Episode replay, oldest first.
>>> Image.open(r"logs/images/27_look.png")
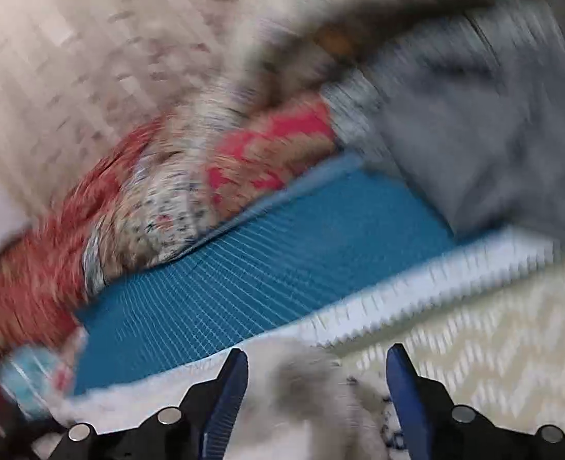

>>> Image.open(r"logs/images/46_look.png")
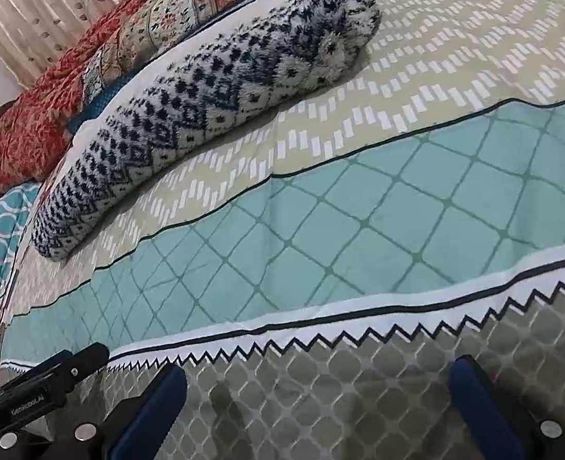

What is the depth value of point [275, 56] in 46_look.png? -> 0.184 m
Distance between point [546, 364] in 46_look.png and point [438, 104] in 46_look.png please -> 0.129 m
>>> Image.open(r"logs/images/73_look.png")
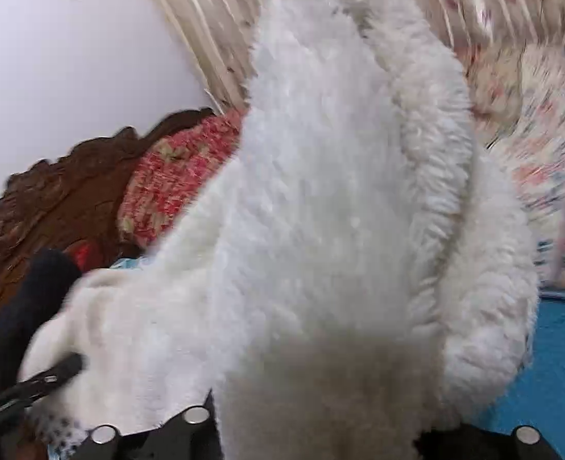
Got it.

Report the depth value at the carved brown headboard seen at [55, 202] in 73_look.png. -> 0.825 m
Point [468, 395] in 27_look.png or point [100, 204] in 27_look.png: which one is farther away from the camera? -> Point [100, 204] in 27_look.png
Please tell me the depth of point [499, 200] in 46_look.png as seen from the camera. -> 0.100 m
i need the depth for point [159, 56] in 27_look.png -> 0.987 m
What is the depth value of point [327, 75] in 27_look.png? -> 0.528 m
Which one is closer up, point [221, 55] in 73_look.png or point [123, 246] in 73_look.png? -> Point [123, 246] in 73_look.png
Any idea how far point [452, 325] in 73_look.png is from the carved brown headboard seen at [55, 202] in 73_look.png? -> 1.093 m
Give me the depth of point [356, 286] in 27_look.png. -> 0.321 m
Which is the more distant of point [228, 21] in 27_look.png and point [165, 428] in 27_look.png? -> Point [228, 21] in 27_look.png
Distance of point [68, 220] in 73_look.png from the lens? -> 0.847 m
